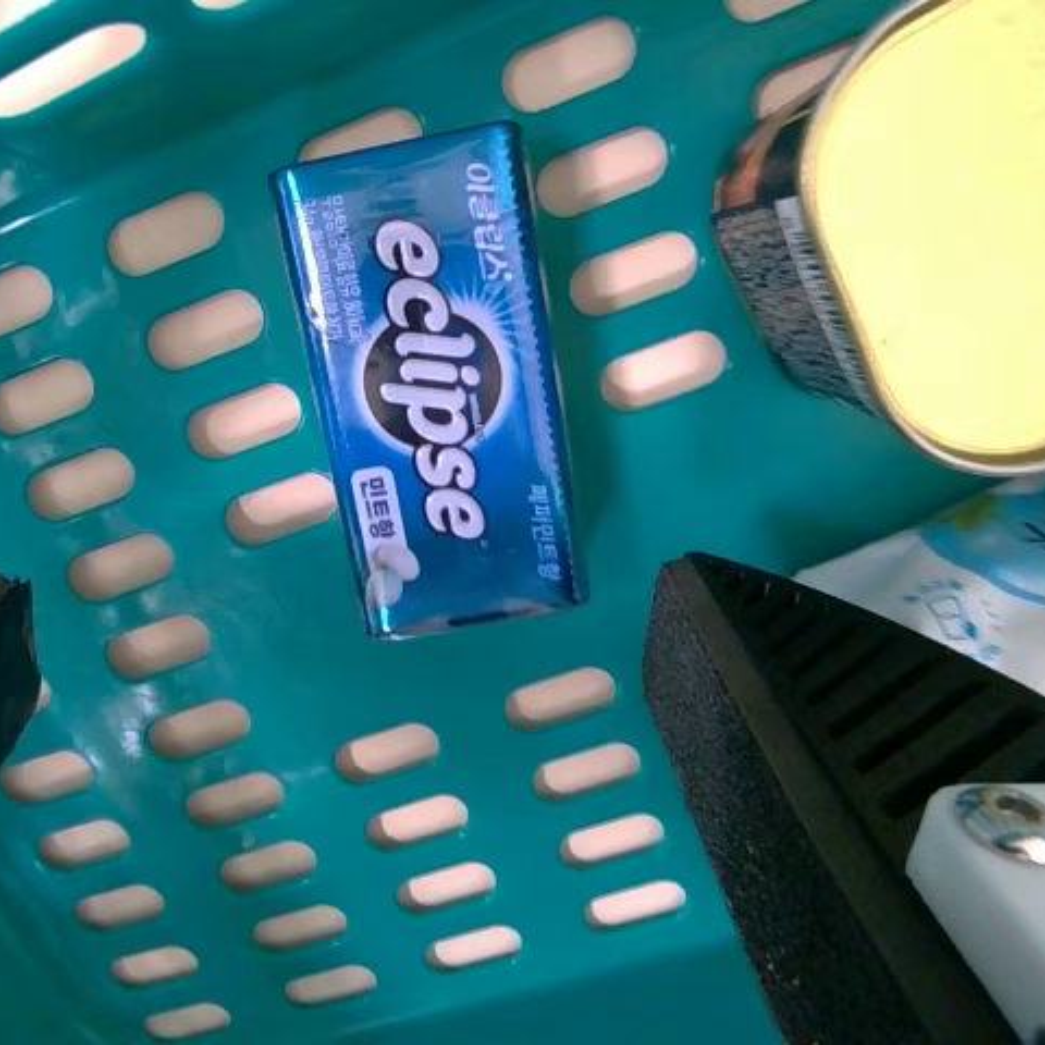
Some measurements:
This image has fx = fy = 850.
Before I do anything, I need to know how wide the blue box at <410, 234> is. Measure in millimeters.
Best guess: 38 millimeters.
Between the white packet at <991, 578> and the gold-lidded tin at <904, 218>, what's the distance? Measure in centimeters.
About 6.2 centimeters.
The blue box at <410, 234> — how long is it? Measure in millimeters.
It measures roughly 77 millimeters.
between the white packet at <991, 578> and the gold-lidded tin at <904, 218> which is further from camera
The white packet.
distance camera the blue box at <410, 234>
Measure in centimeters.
Estimated at 12.9 centimeters.
